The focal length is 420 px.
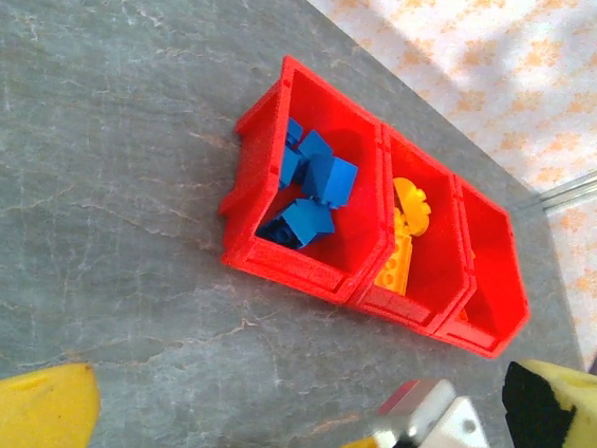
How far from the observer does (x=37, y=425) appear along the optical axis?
76 mm

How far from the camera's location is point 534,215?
82.7 cm

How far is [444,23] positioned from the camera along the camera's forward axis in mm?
615

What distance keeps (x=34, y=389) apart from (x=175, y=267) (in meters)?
0.231

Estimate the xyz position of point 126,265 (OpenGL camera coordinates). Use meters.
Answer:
(-0.118, -0.029, -0.282)

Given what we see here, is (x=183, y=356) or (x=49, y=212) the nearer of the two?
(x=49, y=212)

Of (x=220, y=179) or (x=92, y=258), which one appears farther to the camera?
(x=220, y=179)

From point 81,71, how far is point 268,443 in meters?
0.313

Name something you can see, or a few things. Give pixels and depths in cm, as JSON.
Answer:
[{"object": "containers", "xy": [287, 265], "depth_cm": 32.5}]

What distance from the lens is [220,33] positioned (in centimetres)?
43.2

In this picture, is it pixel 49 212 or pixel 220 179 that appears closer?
pixel 49 212

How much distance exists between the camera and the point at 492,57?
2.144ft

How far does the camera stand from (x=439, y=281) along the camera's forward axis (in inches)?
16.73

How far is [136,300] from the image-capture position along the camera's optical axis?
0.914ft

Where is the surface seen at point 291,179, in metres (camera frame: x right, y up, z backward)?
(-0.007, 0.039, -0.367)

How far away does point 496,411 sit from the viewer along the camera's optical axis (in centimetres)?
49.7

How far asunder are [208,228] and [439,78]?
1.736ft

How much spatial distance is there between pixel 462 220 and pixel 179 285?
30.3 cm
